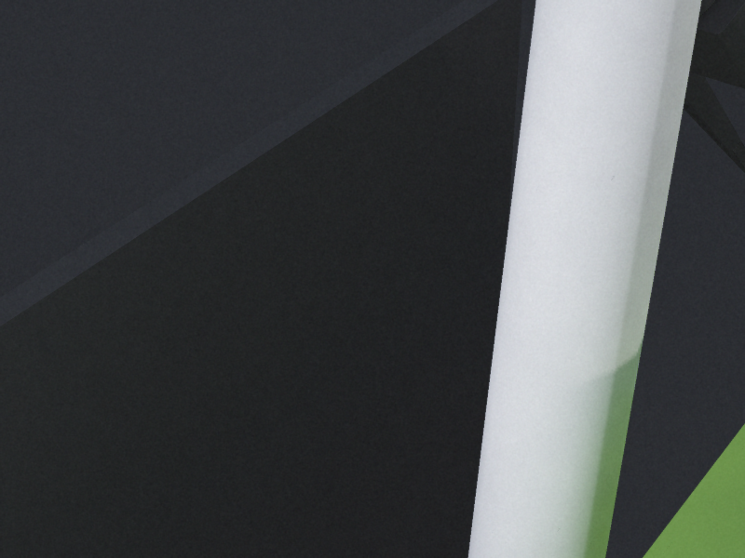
Which has the larger distance to the camera, pixel (x=340, y=438) or pixel (x=643, y=386)? -> pixel (x=643, y=386)
Which has the lower depth value, pixel (x=614, y=65) or pixel (x=710, y=229)? -> pixel (x=614, y=65)
Can you tell me which is farther away, pixel (x=738, y=248) or pixel (x=354, y=38)? -> pixel (x=354, y=38)
Distance of pixel (x=99, y=414) from the lens? Answer in centimeters. Roughly is fine. Don't use digits. -> one hundred three centimetres
What is the true 3D distance from pixel (x=710, y=229) to pixel (x=99, y=414)? Answer in centimeters. Roughly is fine. Don't use digits. -> one hundred fifty-eight centimetres
Find the distance between pixel (x=614, y=65) and pixel (x=354, y=38). Answer in centimeters. Roughly is fine. Don't use digits. -> two hundred forty-seven centimetres
